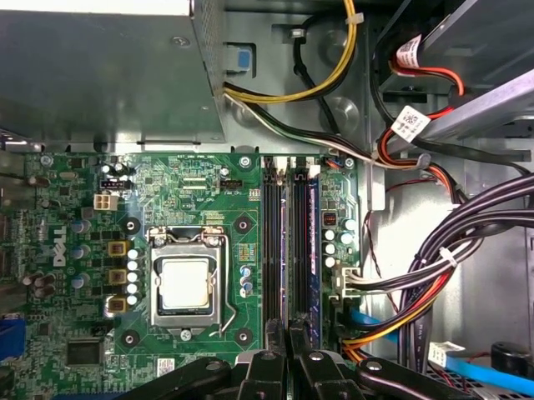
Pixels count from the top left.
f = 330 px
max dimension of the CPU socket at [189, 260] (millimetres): 67
